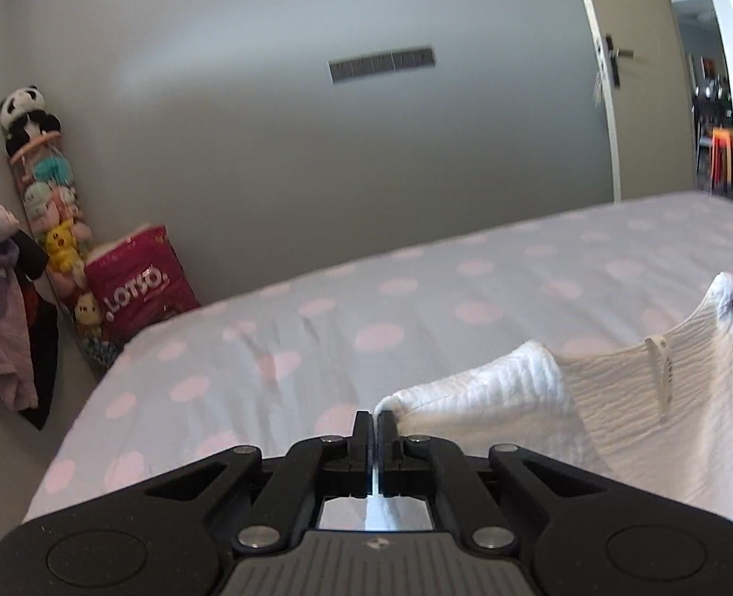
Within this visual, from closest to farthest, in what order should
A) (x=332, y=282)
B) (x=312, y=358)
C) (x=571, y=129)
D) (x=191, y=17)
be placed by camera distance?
1. (x=312, y=358)
2. (x=332, y=282)
3. (x=191, y=17)
4. (x=571, y=129)

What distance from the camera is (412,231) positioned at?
5.482ft

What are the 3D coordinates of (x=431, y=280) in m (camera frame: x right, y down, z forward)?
(0.121, -0.034, 0.733)

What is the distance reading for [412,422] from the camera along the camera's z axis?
0.15 meters

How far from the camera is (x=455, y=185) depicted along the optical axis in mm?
1620

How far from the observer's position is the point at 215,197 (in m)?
1.53

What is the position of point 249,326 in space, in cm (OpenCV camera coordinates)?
(-22.3, 5.1, 72.7)

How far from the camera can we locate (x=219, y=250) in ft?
5.26

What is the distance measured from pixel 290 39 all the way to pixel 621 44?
1.50 m

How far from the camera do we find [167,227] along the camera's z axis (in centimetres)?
153.6

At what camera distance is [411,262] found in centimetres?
83.4

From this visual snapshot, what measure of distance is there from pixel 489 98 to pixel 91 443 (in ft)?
5.81

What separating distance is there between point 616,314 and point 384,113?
1313 mm

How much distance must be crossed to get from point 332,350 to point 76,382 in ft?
5.13

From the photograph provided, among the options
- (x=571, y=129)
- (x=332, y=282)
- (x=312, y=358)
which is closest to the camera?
(x=312, y=358)

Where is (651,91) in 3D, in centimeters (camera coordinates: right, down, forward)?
(139.4, -105.9, 139.0)

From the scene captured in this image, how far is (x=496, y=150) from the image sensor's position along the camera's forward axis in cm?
157.4

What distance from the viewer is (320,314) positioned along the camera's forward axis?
69.8 centimetres

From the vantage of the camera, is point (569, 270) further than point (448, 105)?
No

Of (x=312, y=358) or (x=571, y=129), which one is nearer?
(x=312, y=358)

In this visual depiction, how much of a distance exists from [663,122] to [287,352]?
6.869 feet

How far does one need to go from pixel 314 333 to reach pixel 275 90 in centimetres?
123.8

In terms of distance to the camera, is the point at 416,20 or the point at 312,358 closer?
the point at 312,358
